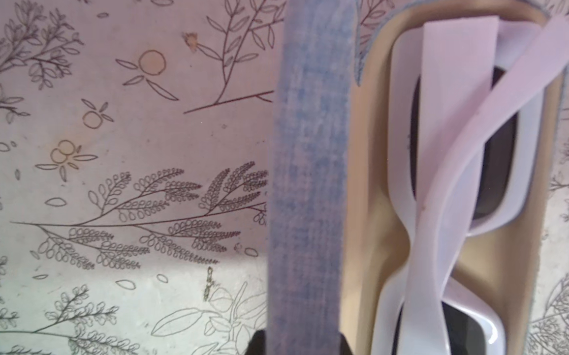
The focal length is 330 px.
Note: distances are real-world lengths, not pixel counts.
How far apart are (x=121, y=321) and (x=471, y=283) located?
0.132 meters

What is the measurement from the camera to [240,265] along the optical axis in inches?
5.23

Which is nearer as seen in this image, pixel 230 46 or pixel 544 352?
pixel 230 46

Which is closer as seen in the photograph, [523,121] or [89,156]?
[523,121]

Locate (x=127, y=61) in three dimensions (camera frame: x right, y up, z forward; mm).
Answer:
(-53, 37, 114)

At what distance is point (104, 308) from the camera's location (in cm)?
13.3

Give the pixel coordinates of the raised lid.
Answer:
(313, 157)

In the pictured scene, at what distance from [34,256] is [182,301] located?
5.4 centimetres

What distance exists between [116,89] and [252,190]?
0.186ft

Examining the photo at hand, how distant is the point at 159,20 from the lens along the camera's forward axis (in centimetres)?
11.2

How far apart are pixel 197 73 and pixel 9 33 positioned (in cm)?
5.9

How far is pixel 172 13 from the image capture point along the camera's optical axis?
111 millimetres

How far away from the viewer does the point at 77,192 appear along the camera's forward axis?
0.404 ft

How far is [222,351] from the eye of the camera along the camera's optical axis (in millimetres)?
140

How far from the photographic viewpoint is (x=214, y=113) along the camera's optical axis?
11.9 centimetres

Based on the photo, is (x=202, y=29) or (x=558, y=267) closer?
(x=202, y=29)

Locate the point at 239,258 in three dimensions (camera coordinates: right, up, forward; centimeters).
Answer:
(-1.7, -2.9, 13.2)

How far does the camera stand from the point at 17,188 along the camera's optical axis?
122mm
